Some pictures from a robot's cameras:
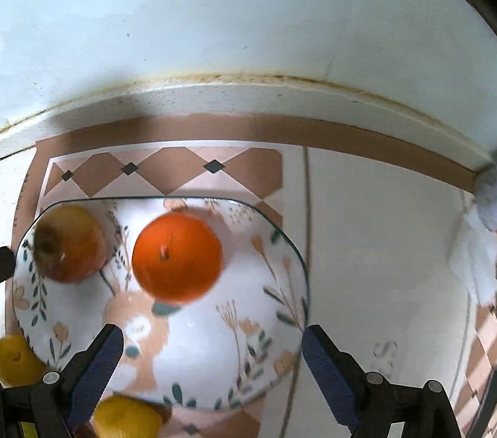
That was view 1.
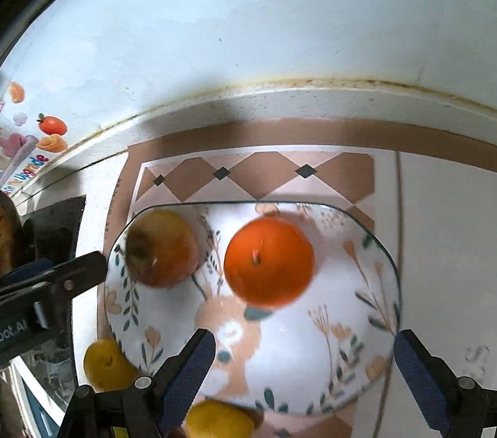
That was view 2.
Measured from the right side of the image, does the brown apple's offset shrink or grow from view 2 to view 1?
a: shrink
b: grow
b
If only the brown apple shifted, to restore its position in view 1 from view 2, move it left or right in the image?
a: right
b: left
b
